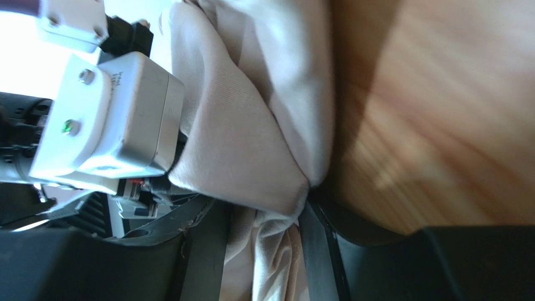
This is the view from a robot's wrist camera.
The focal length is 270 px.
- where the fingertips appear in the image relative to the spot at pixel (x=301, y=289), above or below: above
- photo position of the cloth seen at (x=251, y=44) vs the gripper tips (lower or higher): higher
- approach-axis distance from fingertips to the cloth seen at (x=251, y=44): 0.028 m
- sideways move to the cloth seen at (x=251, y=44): 0.005 m left
